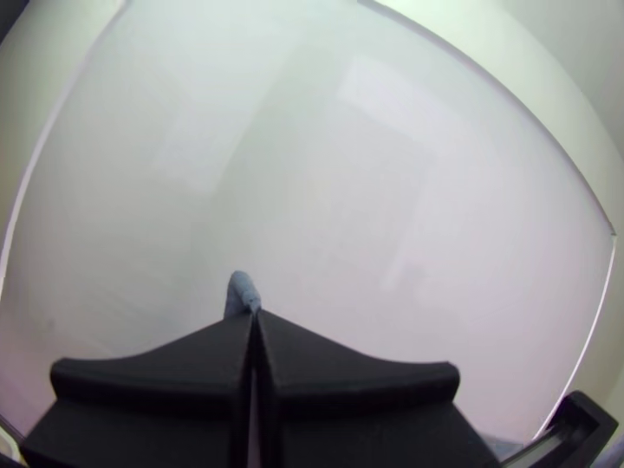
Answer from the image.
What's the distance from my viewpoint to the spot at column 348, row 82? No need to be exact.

58 cm

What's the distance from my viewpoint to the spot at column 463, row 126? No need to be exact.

62 cm

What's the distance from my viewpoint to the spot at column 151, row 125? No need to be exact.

52 cm

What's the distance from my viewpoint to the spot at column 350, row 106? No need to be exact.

58 cm

